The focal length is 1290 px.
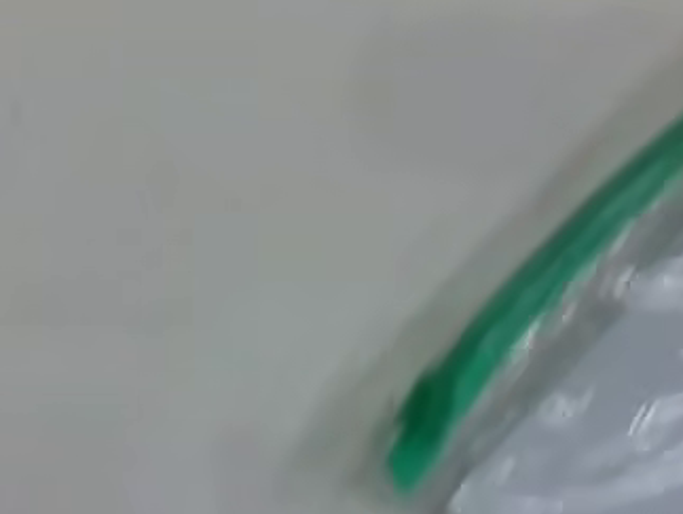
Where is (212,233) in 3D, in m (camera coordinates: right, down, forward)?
(-0.025, -0.005, 0.255)

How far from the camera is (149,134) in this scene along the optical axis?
0.261 m

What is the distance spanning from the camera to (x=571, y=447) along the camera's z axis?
0.832ft

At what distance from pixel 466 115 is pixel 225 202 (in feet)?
0.178

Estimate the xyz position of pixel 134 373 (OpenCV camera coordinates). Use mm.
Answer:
(-39, 22, 244)

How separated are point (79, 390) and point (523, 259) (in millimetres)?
93

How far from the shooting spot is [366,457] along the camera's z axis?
248 millimetres

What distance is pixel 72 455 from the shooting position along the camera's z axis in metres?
0.237

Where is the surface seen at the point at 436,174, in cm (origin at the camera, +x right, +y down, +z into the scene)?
(1.9, -1.7, 26.7)

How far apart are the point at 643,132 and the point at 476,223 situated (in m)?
0.043

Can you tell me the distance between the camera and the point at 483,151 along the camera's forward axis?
27.0 centimetres

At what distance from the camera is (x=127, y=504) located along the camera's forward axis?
0.781 feet

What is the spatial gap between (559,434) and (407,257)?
46 millimetres

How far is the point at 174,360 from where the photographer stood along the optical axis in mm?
246

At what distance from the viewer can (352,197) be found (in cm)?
26.2

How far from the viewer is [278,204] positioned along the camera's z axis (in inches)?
10.19

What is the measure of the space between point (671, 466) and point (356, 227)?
77 mm

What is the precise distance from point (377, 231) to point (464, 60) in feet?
0.141
